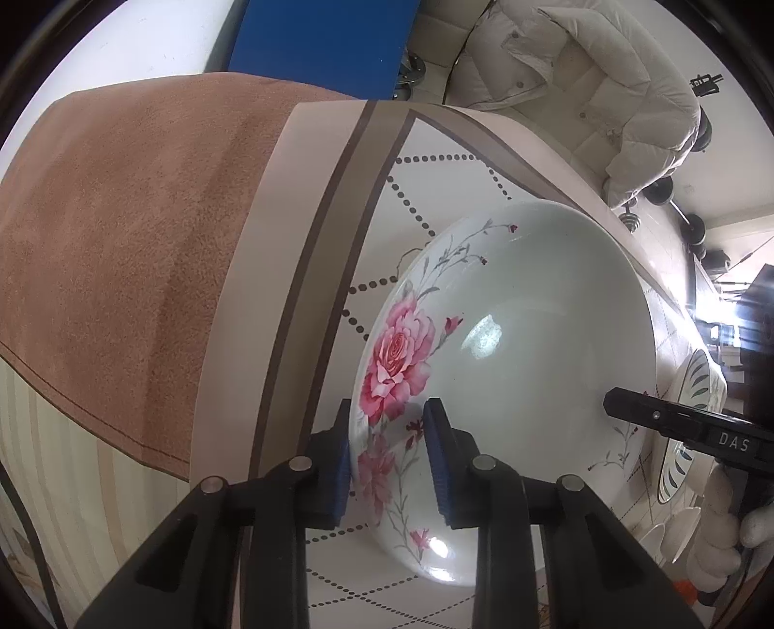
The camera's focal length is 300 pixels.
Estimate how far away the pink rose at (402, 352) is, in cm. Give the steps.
Physical size ≈ 4.4 cm
Edge pixels: (386, 414), (416, 306)
Apparent size = √((416 − 386)² + (414 − 306)²) = 112 px
Distance = focal length × physical size ÷ apparent size = 300 × 4.4 ÷ 112 = 11.8 cm
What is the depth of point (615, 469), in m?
0.14
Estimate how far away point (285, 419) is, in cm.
12.2
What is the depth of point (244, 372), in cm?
11.8
